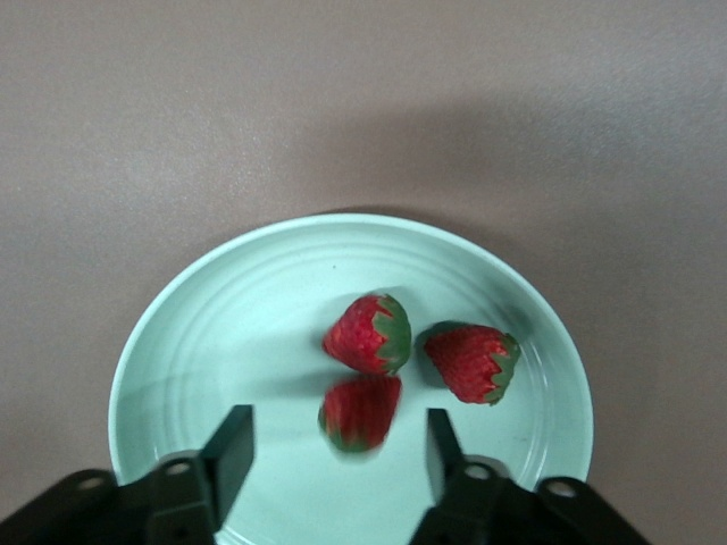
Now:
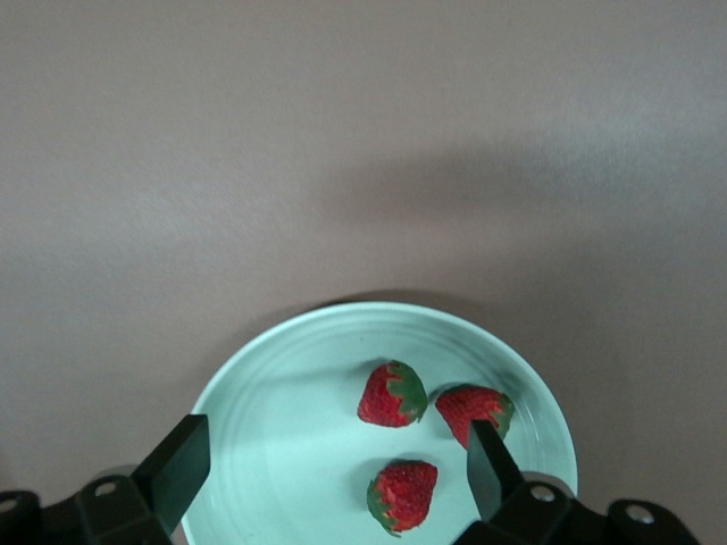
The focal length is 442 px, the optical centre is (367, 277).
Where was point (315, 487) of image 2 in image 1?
[281, 443]
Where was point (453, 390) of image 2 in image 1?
[449, 327]
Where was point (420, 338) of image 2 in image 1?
[407, 265]
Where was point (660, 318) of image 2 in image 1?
[702, 242]
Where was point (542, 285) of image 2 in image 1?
[559, 200]
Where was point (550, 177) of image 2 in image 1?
[577, 56]
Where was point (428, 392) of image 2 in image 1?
[416, 333]
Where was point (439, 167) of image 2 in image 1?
[432, 41]
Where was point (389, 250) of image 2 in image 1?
[367, 153]
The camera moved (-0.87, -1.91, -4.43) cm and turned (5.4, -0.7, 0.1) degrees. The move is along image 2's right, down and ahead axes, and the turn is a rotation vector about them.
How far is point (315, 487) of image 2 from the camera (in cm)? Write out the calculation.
In image 1: (281, 443)
Lens distortion: small
With the camera's turn undone = (281, 443) rotated by (-5.4, 0.7, -0.1) degrees = (283, 492)
Disparity in x = 283 - 315 = -32 px
Pixels from centre = 283 - 367 = -84 px
Depth = (focal length * move right - pixels from centre * move ahead) / disparity = (442 * (-0.87) - (-84) * (-4.43)) / (-32) = (-384.54 - 372.12) / (-32) = -756.66 / (-32) = 23.6 cm
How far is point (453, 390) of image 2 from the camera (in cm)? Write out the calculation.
In image 1: (449, 327)
Lens distortion: small
With the camera's turn undone = (449, 327) rotated by (-5.4, 0.7, -0.1) degrees = (456, 370)
Disparity in y = 370 - 390 = -20 px
Pixels from centre = 370 - 277 = 93 px
Depth = (focal length * move down - pixels from centre * move ahead) / disparity = (442 * (-1.91) - 93 * (-4.43)) / (-20) = (-844.22 - (-411.99)) / (-20) = -432.23 / (-20) = 21.6 cm
